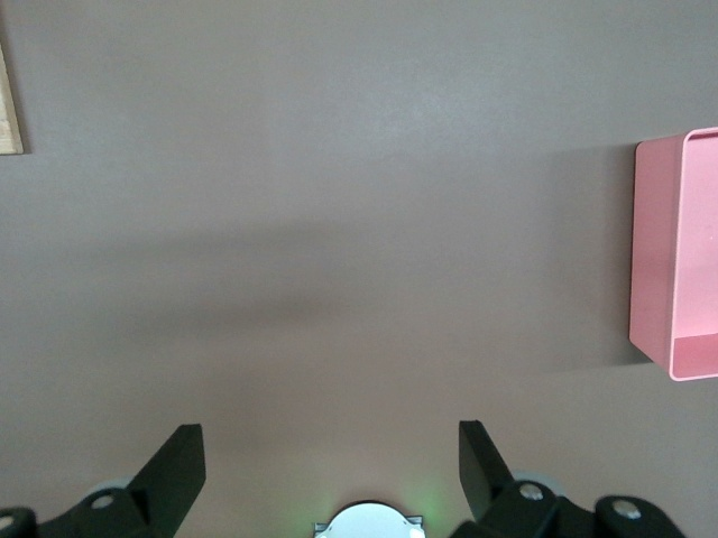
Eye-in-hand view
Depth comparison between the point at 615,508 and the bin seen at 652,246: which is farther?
the bin seen at 652,246
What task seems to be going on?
No clear task is under way, as the gripper is just held over a mostly bare grey surface with nothing in its grasp.
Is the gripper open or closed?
Open, with its fingers apart
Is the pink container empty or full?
The part of the pink container that can be seen looks empty.
